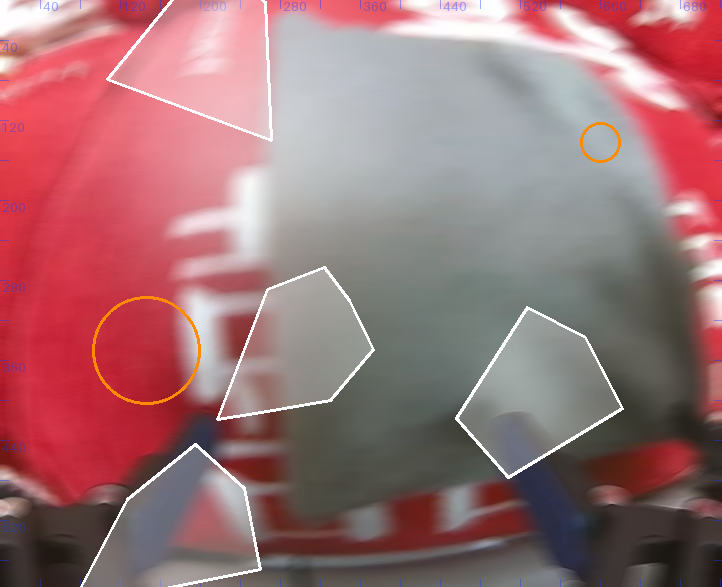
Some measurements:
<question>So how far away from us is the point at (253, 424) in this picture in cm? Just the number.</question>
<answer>16.2</answer>
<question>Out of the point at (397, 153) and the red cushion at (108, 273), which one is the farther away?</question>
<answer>red cushion at (108, 273)</answer>
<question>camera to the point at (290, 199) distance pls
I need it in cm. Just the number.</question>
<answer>13.9</answer>
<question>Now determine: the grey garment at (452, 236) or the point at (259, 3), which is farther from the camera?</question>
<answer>point at (259, 3)</answer>
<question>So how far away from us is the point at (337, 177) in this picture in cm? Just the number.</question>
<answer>13.9</answer>
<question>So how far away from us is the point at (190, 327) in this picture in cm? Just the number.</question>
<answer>16.9</answer>
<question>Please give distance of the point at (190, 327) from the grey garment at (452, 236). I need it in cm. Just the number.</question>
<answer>12.6</answer>
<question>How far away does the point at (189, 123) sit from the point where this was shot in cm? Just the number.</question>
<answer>21.9</answer>
